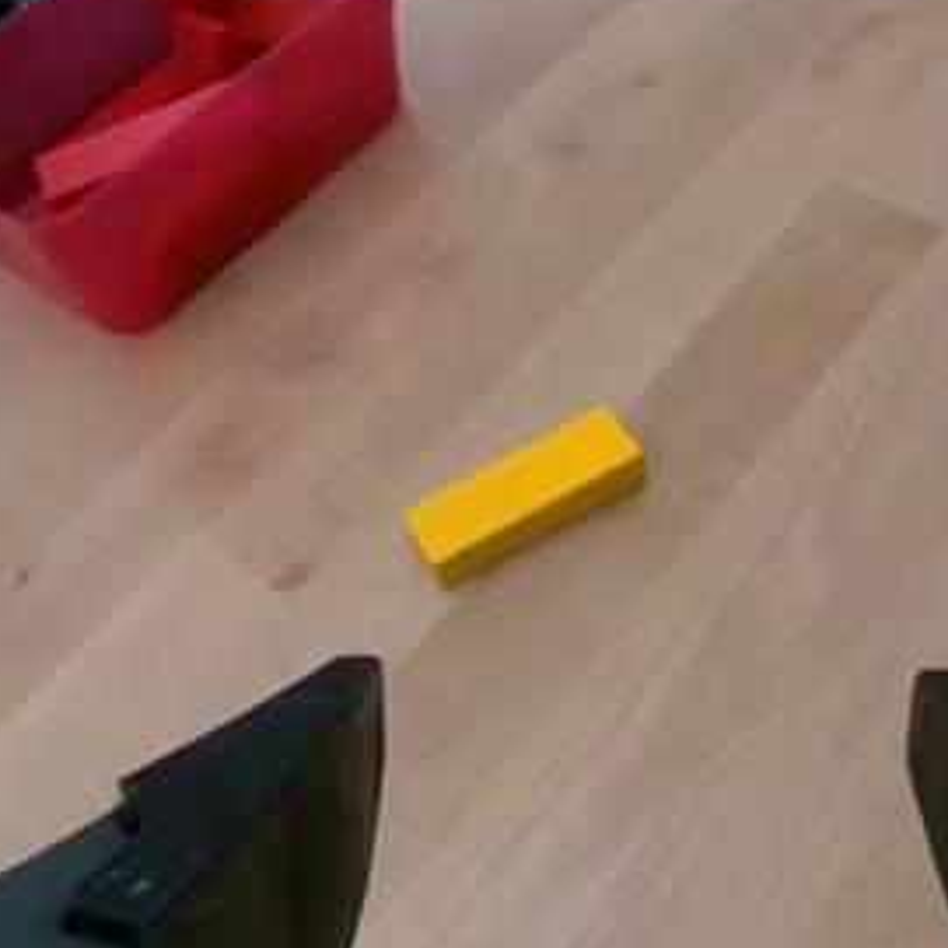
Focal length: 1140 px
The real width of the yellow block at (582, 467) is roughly 1.1 in.
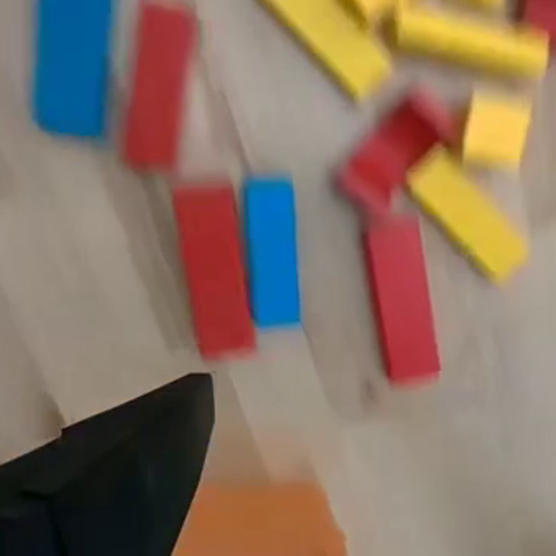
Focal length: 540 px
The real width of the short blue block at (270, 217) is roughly 1.0 in.
